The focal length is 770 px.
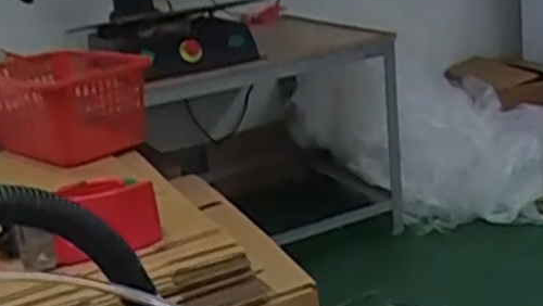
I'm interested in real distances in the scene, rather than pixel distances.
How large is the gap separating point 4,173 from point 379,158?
5.949 ft

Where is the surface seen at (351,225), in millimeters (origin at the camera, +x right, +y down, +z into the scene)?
(273, 247, 2625)

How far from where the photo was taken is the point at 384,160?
2805 mm

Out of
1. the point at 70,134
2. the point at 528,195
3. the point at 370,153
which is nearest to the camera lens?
the point at 70,134

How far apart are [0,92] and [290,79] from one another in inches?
67.69

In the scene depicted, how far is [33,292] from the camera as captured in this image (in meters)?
0.74

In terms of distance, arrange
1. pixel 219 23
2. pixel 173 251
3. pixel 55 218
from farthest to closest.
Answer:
pixel 219 23 → pixel 173 251 → pixel 55 218

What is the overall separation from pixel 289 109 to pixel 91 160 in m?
1.76

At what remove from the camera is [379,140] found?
2784 mm

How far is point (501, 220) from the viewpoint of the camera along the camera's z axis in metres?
2.51

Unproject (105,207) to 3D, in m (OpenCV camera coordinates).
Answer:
(-0.185, 0.061, 0.866)

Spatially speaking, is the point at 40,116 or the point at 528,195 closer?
the point at 40,116

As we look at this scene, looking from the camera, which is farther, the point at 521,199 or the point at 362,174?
the point at 362,174

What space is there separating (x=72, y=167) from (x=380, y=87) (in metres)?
1.78

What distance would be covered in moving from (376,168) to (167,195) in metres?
1.91

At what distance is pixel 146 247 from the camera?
863mm

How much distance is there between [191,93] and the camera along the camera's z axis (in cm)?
283.2

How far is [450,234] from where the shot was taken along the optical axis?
256.2 cm

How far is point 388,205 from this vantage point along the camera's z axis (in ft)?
8.79

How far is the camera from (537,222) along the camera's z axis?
2565 mm

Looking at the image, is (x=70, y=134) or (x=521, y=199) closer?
(x=70, y=134)

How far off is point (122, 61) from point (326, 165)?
1.78m

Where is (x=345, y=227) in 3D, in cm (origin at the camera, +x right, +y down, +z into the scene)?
(25.3, 25.3, 260.5)
